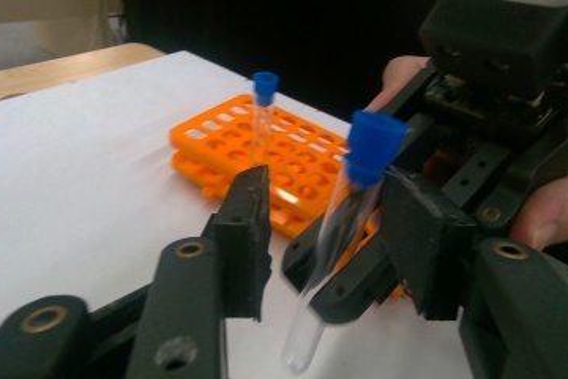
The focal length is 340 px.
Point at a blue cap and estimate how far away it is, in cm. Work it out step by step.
Pixel: (379, 130)
Opposite edges: (359, 183), (382, 114)
Apparent size = sqrt((382 - 359)**2 + (183 - 114)**2) = 73 px
Physical size ~ 2.1 cm
Distance from the camera = focal length * physical size / apparent size = 340 * 2.1 / 73 = 9.8 cm
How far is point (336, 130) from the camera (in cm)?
44.1
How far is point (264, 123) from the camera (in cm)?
24.9
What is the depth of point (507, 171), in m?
0.118
